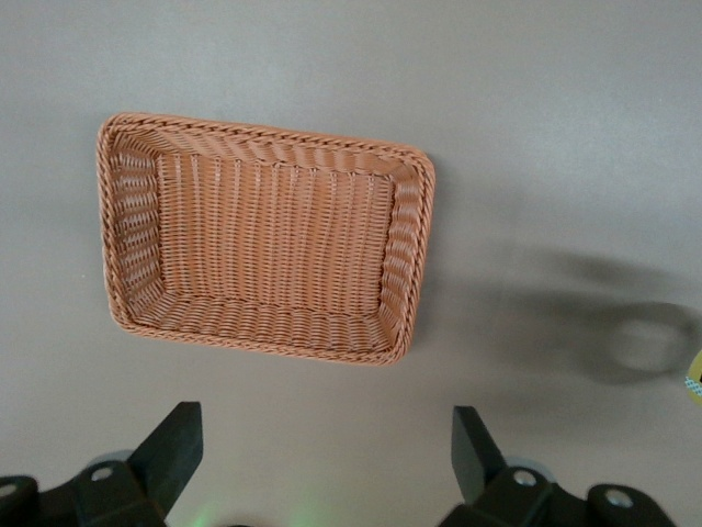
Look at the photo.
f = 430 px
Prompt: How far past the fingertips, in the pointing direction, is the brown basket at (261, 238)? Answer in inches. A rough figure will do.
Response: 14 in

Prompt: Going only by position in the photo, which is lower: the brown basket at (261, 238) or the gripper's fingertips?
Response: The gripper's fingertips

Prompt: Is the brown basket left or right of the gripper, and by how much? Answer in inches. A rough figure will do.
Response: 4 in to the left

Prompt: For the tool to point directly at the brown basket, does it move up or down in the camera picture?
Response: Up

